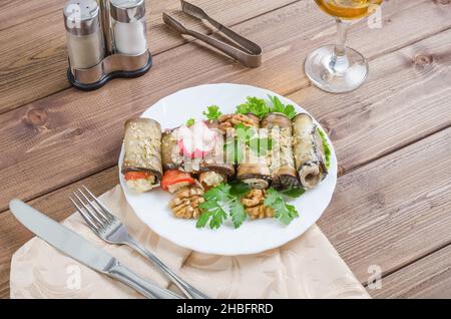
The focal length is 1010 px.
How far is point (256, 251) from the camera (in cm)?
101.1
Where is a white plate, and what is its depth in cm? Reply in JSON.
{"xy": [223, 235], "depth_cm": 102.7}
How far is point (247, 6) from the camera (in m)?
1.33
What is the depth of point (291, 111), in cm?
113.0
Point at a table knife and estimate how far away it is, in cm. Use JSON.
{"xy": [83, 250], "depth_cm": 101.7}
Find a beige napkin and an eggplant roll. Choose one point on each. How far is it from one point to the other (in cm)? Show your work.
Beige napkin: at (199, 270), depth ≈ 102.8 cm
Eggplant roll: at (281, 151), depth ≈ 107.5 cm
Difference across the image ≈ 14.8 cm
Depth difference = 107.5 − 102.8 = 4.7 cm
Straight-line distance = √(difference across the image² + depth difference²) = √(14.8² + 4.7²) = 15.5 cm
